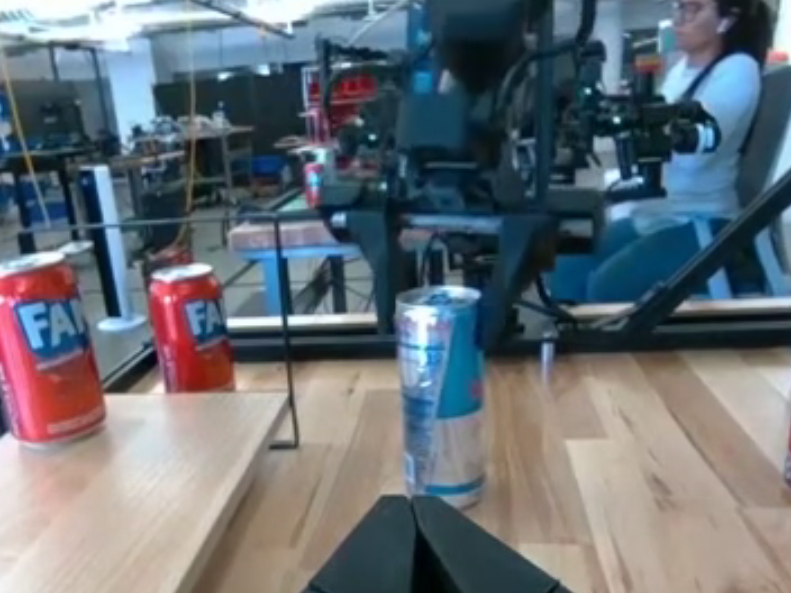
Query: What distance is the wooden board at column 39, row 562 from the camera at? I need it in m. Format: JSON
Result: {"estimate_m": 0.364}
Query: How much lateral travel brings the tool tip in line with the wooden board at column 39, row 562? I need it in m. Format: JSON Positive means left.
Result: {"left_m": 0.165}
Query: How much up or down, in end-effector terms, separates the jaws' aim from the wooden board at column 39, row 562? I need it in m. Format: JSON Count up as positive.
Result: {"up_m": -0.143}
